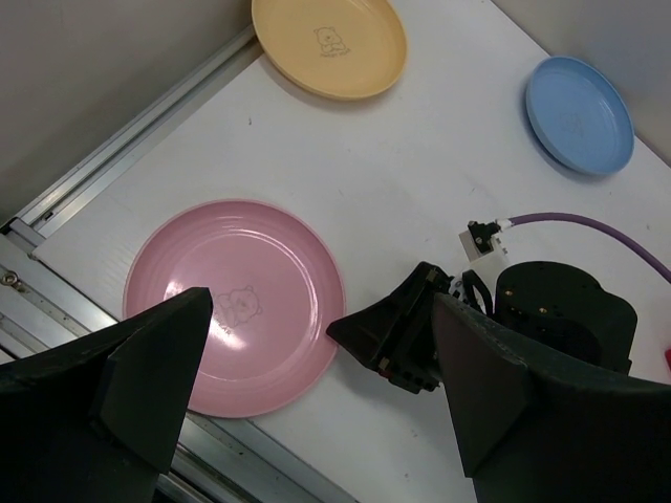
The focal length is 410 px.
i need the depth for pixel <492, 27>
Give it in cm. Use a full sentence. The depth of pixel <492, 27> is 63.2 centimetres.
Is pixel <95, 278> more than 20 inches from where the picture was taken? No
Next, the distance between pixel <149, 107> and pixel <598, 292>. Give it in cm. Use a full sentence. Measured in 3D, the distance from pixel <149, 107> to pixel <598, 292> is 45.0 centimetres.
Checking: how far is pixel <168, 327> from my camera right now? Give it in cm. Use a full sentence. The z-distance from the camera to pixel <168, 327> is 11.5 centimetres.
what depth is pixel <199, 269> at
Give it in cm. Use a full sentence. Pixel <199, 269> sits 38.4 centimetres from the camera.
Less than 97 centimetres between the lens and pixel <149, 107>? Yes
